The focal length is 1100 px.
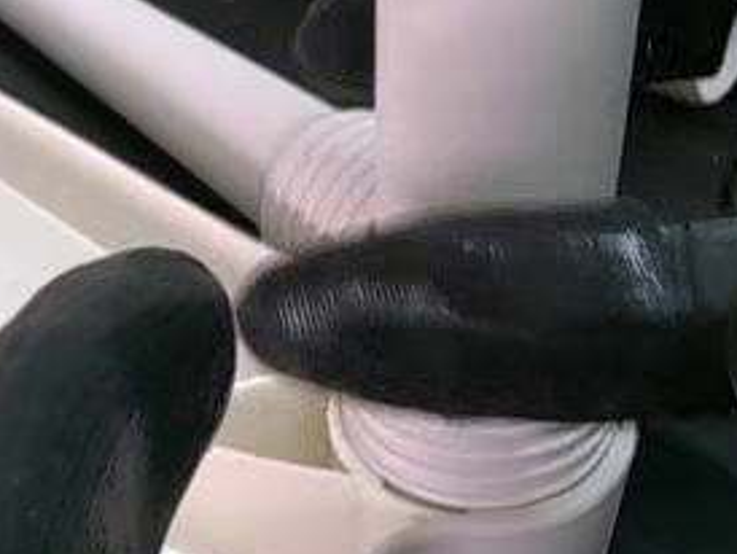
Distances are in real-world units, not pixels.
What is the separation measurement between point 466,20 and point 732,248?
3.9 cm

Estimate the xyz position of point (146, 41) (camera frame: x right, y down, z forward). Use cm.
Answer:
(-5.3, -5.7, 26.4)

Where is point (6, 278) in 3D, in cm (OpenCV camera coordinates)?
(-7.4, 0.0, 22.8)

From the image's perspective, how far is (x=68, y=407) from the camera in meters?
0.071

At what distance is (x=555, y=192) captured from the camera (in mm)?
136

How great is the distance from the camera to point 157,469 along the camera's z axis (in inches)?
3.27

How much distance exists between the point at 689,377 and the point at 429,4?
5.0cm

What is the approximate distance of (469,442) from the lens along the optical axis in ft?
0.470

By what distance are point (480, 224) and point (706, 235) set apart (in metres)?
0.024

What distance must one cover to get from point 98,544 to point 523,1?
3.06 inches

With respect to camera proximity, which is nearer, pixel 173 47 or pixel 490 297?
pixel 490 297

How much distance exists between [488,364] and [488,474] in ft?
0.110

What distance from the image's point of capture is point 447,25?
0.124m

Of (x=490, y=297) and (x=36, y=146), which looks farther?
(x=36, y=146)

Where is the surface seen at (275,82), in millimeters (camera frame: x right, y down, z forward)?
(-20, -43, 238)

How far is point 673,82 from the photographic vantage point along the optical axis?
175 mm

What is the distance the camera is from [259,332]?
0.127 meters

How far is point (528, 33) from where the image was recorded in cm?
12.3

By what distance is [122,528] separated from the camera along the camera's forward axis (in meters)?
0.074

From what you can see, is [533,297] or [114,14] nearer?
[533,297]

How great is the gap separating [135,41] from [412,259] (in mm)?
166
